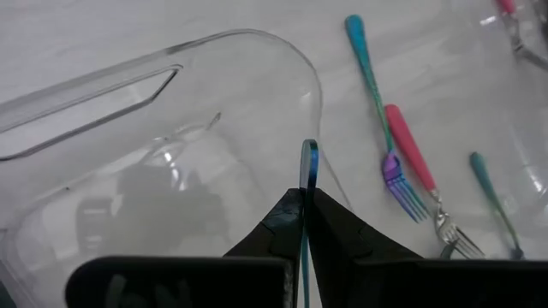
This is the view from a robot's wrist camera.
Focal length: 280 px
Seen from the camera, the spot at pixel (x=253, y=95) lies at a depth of 21.6 cm.
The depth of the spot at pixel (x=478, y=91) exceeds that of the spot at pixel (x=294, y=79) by 11.2 cm.
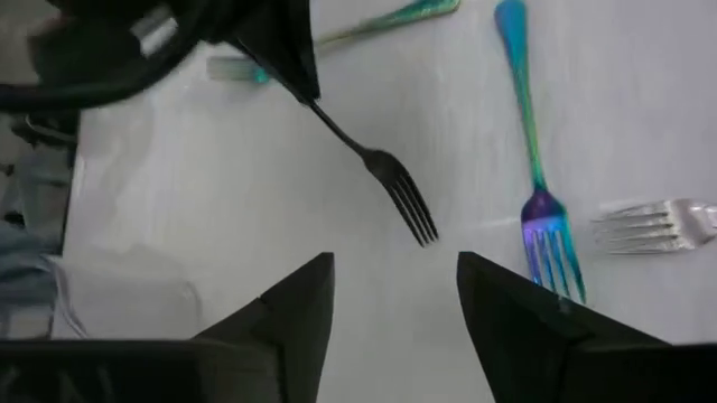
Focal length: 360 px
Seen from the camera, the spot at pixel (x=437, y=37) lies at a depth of 26.3 cm.
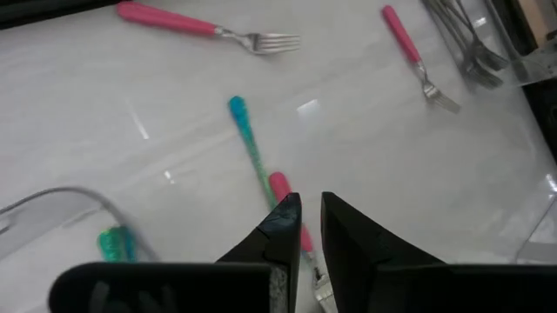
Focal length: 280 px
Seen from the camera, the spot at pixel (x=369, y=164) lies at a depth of 37.8 cm.
